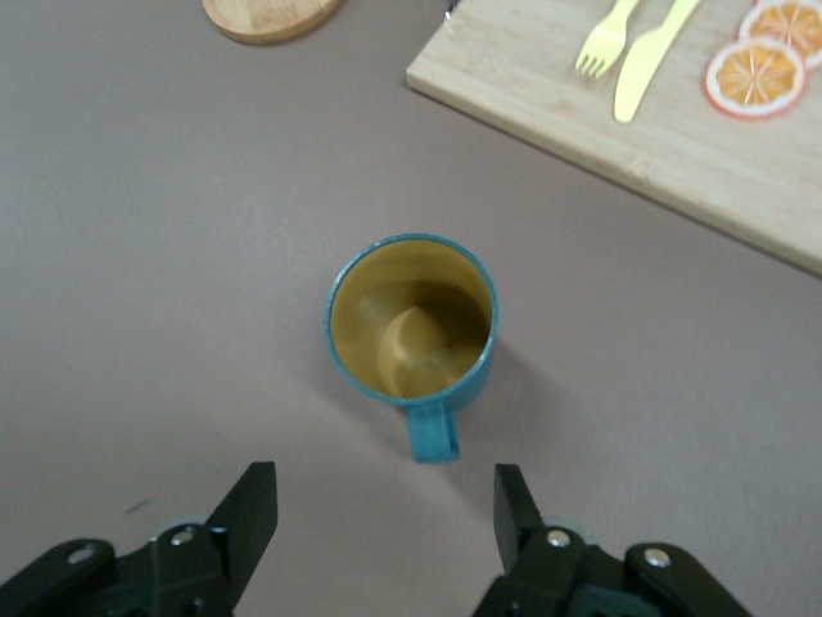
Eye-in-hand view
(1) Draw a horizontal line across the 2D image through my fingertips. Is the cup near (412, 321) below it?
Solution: No.
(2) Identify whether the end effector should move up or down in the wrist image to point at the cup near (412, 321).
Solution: Judging by the wrist camera, the tool tip reaches alignment with the cup near (412, 321) by moving up.
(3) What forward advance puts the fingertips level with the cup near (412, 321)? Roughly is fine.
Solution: For the fingertips to be even with the cup near (412, 321), the arm must advance 17 centimeters.
